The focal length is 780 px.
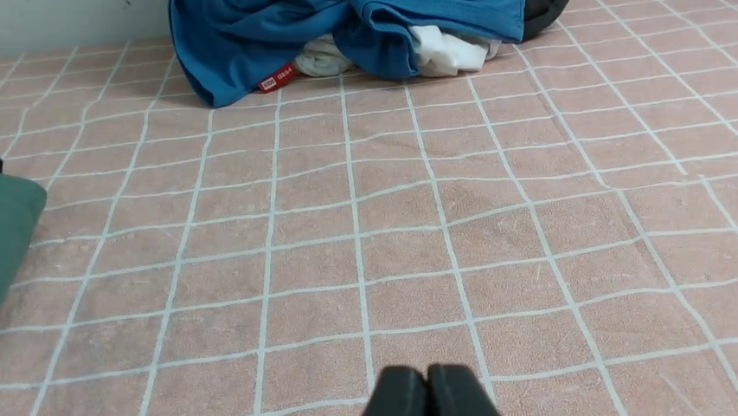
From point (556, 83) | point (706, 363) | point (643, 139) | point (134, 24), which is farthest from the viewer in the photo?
point (134, 24)

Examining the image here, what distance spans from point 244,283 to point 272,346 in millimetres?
56

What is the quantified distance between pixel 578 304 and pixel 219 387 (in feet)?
0.567

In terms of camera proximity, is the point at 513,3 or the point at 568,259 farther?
the point at 513,3

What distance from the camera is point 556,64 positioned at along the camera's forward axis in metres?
0.639

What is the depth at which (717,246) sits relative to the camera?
405 millimetres

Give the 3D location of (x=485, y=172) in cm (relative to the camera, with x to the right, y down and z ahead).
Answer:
(7.4, -2.2, 49.7)

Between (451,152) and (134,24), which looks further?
(134,24)

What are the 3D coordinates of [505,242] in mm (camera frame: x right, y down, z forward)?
(75, 19, 428)

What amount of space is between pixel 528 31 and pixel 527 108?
0.143m

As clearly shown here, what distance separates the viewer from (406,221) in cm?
45.6

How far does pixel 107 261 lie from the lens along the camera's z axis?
456 millimetres

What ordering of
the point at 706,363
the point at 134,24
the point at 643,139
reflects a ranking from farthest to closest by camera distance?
the point at 134,24 > the point at 643,139 > the point at 706,363

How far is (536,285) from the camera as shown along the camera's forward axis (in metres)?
0.392

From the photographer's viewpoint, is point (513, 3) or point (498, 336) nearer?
point (498, 336)

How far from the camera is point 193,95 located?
66.2cm

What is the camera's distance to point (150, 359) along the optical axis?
377 mm

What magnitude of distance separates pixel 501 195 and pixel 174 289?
196 mm

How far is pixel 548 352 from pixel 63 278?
0.269 m

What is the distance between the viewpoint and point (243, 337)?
0.382 metres

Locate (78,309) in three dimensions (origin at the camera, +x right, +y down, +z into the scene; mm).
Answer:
(-152, 53, 418)

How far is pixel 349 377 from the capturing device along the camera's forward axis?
349 mm

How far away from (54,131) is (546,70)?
0.392 metres
